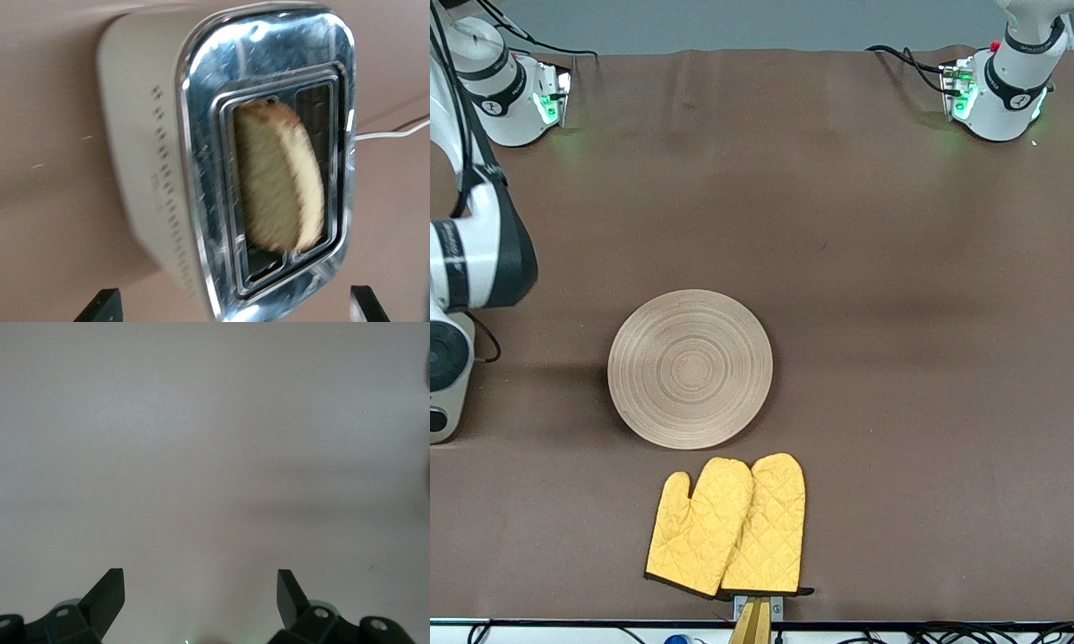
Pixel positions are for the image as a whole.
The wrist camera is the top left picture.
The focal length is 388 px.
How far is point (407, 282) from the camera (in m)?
0.871
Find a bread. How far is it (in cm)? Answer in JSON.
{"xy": [277, 177], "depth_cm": 24.6}
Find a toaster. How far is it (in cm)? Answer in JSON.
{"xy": [155, 163], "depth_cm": 27.3}
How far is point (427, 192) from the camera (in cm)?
81.3
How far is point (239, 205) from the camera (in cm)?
26.1
